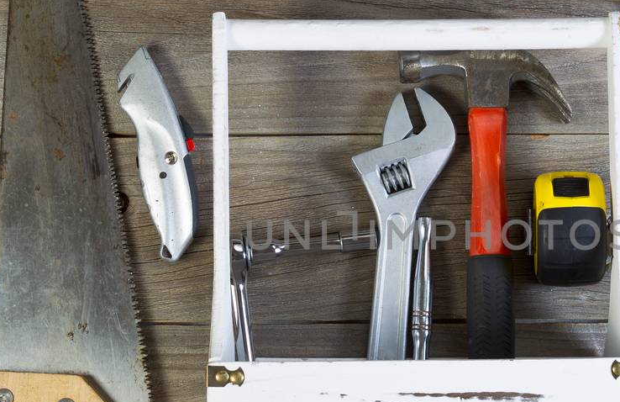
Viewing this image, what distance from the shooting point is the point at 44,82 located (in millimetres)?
923

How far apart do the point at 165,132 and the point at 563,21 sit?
42cm

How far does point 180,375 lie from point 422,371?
1.02ft

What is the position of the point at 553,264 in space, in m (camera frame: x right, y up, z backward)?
(0.23, -0.06, -0.74)

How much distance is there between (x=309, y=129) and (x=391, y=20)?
0.57ft

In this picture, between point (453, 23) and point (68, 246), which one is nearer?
point (453, 23)

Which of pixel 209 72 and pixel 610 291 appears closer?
pixel 610 291

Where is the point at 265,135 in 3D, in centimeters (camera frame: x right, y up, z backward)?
(-4, 7, -90)

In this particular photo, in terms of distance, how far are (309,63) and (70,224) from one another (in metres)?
0.30

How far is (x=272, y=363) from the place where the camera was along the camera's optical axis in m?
0.71

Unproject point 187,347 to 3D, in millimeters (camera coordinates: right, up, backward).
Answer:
(-128, -158, -897)

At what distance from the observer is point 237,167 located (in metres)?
0.90

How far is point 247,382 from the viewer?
2.35 ft

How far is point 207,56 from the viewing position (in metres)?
0.92

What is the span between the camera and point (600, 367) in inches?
26.5

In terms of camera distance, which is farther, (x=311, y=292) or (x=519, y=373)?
(x=311, y=292)

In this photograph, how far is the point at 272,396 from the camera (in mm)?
713

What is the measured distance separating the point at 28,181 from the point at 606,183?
610 millimetres

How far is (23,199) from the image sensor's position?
91 cm

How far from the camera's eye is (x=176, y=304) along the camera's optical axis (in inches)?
35.6

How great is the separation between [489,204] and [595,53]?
0.23 meters
